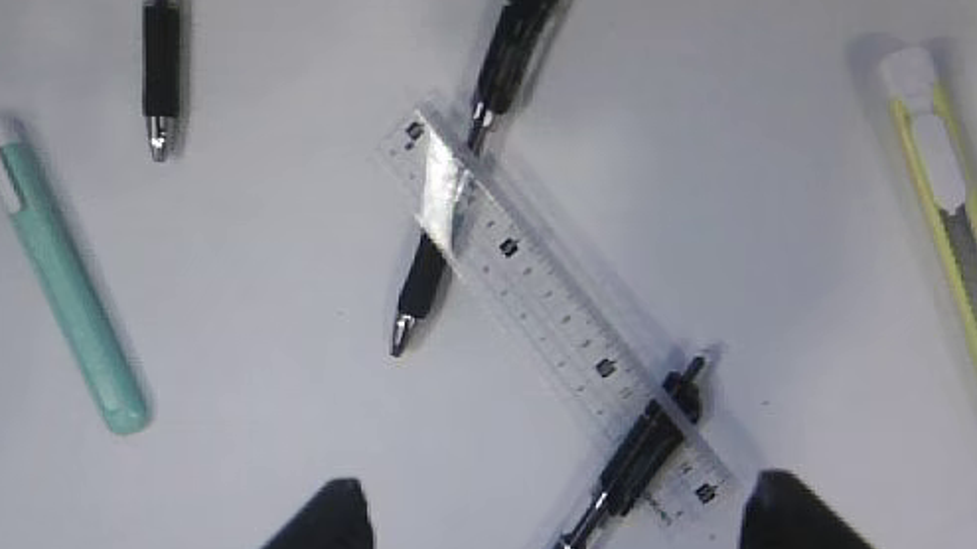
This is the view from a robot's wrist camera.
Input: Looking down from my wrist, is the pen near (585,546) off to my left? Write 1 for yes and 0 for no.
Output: 0
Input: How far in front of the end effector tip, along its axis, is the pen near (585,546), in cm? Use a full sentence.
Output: Along the tool axis, the pen near (585,546) sits beyond the tool tip by 15.5 cm.
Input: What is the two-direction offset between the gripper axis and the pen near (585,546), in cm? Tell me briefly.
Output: It's 1.4 cm to the right and 13.1 cm down.
